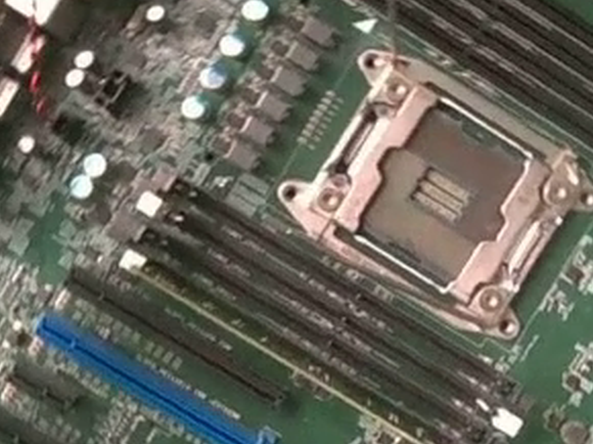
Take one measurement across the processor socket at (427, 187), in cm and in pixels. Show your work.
Actual span: about 8.4 cm
Edges: (343, 135), (539, 257)
Span in the image = sqrt((539 - 343)^2 + (257 - 135)^2) = 231 px
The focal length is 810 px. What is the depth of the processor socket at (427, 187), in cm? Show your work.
Distance = focal length * actual span / span in the image = 810 * 8.4 / 231 = 29.5 cm
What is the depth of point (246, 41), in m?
0.292
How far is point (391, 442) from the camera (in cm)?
30.5
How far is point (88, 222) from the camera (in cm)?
29.7
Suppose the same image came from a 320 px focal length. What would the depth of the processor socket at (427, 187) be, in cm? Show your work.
Distance = focal length * actual span / span in the image = 320 * 8.4 / 231 = 11.6 cm
